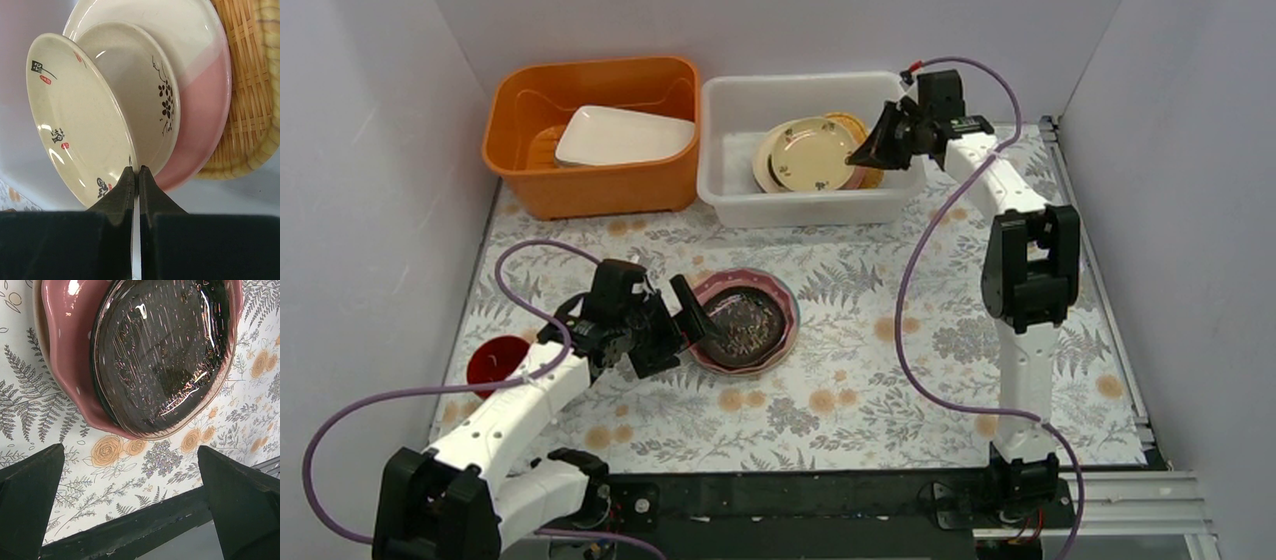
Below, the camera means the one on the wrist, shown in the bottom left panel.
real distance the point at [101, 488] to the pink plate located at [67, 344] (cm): 18
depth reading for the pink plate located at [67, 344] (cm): 15
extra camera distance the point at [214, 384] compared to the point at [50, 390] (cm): 6
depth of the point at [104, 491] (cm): 27
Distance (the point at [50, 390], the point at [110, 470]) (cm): 12
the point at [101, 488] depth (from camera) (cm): 27
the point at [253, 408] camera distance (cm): 43
